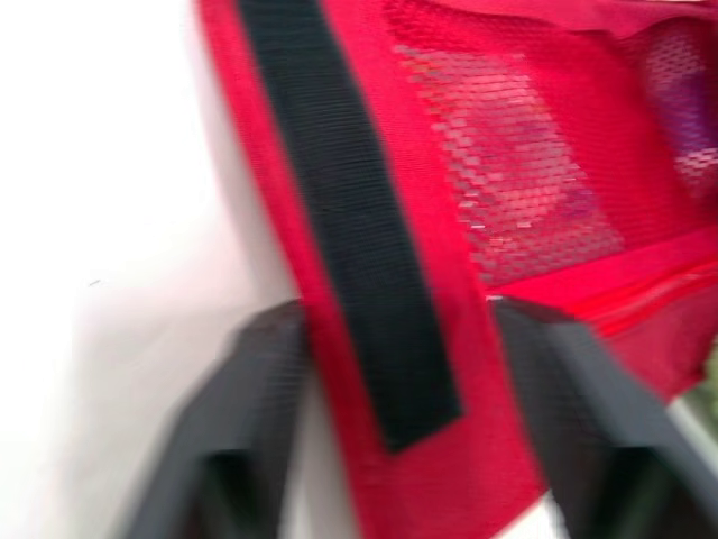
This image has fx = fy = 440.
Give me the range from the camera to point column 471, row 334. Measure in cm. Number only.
10.7

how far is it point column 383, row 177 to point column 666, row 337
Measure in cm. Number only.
12.3

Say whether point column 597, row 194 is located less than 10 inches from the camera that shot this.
yep

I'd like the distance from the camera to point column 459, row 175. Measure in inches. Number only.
5.0

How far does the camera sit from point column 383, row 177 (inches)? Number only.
4.1

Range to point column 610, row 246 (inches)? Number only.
5.9

